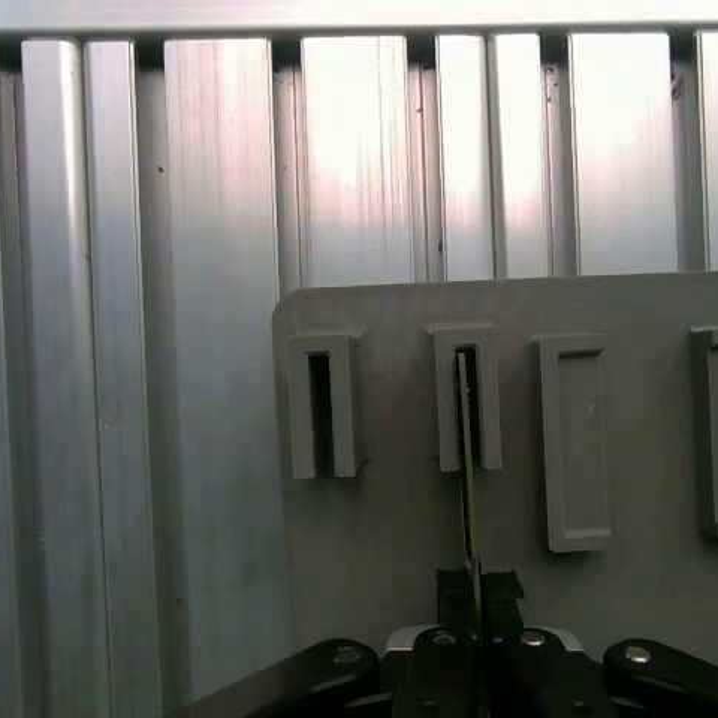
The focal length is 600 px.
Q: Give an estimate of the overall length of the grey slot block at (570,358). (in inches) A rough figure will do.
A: 2 inches
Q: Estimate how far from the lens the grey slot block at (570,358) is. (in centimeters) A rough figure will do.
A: 16 centimeters
